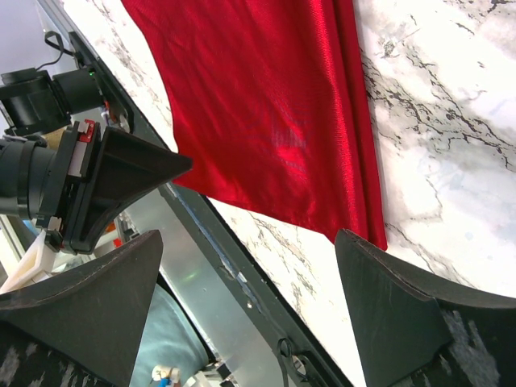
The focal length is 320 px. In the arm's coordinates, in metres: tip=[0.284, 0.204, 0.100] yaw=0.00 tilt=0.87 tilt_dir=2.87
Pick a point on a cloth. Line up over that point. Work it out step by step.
Cloth: pixel (265, 105)
Where the gripper would land: (342, 177)
Offset right in the picture ≈ -0.078 m
Offset up in the picture ≈ 0.018 m
Picture right, in the arm's axes = (cos(yaw), sin(yaw)) = (cos(0.00), sin(0.00)) = (1.000, 0.000)
Picture up, in the arm's axes = (-sin(yaw), cos(yaw)) = (0.000, 1.000)
Move = offset right × picture right + offset up × picture up = -0.078 × (1.000, 0.000) + 0.018 × (0.000, 1.000) = (-0.078, 0.018) m
Target = tip + move = (0.284, 0.204) + (-0.078, 0.018) = (0.206, 0.222) m
Length of the move = √((-0.078)² + 0.018²) = 0.080 m
Lined up before the move (within 0.02 m)? 0.080 ≥ 0.02, so no
